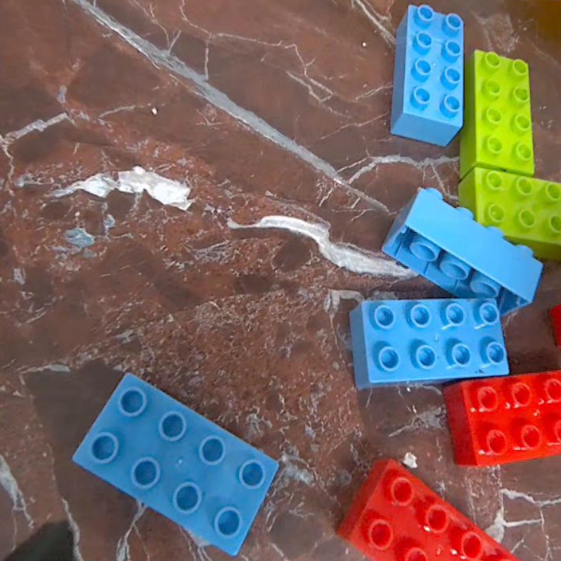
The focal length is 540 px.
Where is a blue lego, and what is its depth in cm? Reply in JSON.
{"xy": [417, 341], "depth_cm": 22.5}
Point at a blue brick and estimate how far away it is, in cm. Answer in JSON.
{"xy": [156, 450], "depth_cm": 18.7}
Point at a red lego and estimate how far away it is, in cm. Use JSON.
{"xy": [406, 530], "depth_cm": 20.2}
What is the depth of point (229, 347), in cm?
22.4
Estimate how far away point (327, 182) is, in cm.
26.0
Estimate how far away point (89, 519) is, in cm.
19.2
